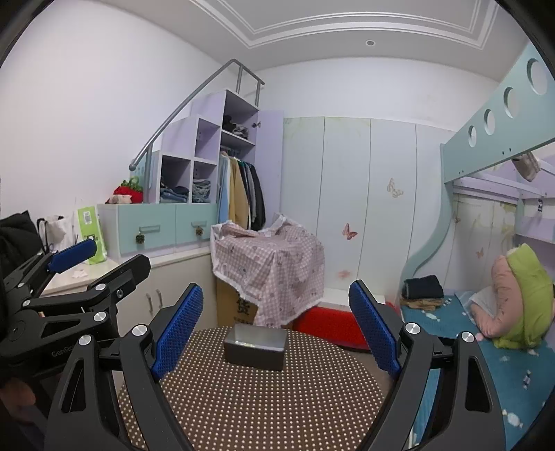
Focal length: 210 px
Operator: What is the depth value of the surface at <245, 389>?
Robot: about 14.3 in
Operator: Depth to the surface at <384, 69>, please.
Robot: about 54.0 in
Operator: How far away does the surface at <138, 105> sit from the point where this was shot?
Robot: about 42.3 in
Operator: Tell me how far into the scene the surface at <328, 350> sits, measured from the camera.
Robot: about 20.1 in
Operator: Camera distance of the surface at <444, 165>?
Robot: about 48.3 in
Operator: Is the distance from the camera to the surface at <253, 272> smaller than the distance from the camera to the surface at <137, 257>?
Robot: no
